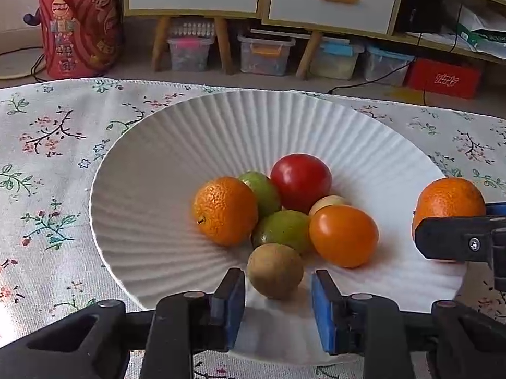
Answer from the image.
Between saying the white ribbed plate at (143, 198) is on the photo's right and saying it is on the photo's left, which is the mistake, the first or the second?
The first
Say someone nudges the red drum straight toward the middle of the picture. Would it slide left or right?
Right
If you set aside whichever of the small orange at (226, 210) and the red drum is farther from the camera, is the red drum what remains?
No
If the gripper ignored the item closer to the image's bottom edge, which of the small brown fruit at (276, 269) or the small orange at (226, 210) would it pick?
The small orange
If you spun the picture half a turn, which of the red drum or the small brown fruit at (276, 269) would sit lower in the frame?
The red drum
Which way, right or left in the camera view, would the red tomato at (301, 183) need to slide to close the horizontal gap with the red drum?
Left
